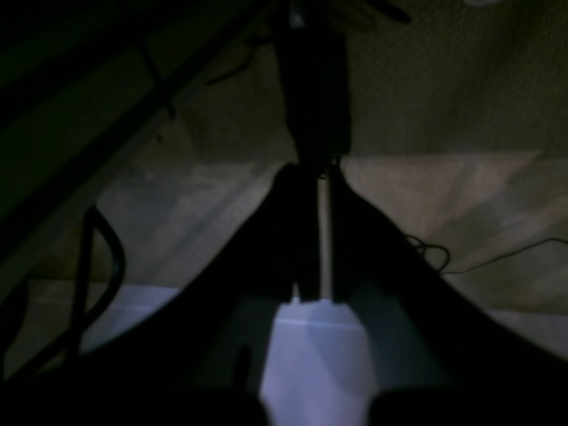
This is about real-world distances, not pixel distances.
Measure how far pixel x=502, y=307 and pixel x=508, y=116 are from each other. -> 68.3 centimeters
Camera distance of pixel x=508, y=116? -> 53.9 centimeters
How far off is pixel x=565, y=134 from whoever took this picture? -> 53.6 centimeters
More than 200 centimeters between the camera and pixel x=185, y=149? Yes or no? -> no
